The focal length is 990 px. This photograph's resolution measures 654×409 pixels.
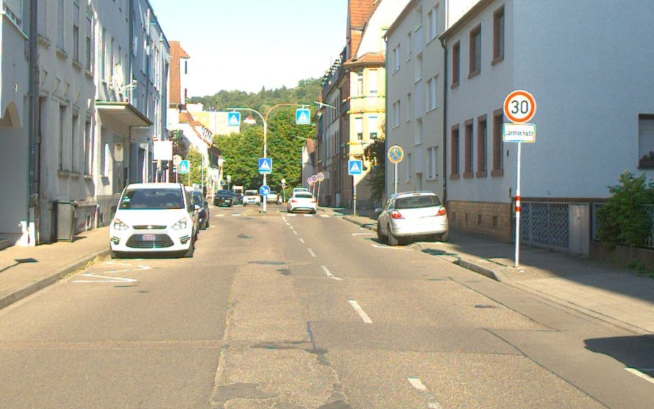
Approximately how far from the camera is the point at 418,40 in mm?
45003

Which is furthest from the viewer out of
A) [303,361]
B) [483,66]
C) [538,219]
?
[483,66]

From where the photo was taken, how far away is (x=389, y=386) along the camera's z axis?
7532 mm

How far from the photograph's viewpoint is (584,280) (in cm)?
1677

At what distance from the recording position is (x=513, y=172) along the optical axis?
27.6 meters

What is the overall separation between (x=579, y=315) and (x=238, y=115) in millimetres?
52226

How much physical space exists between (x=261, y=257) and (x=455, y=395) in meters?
14.8

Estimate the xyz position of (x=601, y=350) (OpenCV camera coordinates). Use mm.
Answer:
(2646, 1341, 9675)

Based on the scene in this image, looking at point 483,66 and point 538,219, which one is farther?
point 483,66

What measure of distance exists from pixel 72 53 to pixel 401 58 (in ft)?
77.2

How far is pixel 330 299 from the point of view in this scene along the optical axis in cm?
1363

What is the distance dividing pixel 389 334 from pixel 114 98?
29.5 metres

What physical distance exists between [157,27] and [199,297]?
45.6 meters

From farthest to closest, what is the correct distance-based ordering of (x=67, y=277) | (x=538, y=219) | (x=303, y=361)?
1. (x=538, y=219)
2. (x=67, y=277)
3. (x=303, y=361)

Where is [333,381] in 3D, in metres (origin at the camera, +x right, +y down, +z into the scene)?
(0.05, 1.29, 7.65)

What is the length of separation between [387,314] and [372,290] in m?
2.84

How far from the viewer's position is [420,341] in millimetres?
9898

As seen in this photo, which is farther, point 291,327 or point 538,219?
point 538,219

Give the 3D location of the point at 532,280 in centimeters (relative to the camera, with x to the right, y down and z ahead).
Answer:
(352, 125, 1707)

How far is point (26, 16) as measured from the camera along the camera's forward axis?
23.4m

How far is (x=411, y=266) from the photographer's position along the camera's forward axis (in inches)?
797

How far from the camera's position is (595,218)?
20730 mm

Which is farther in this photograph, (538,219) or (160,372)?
(538,219)
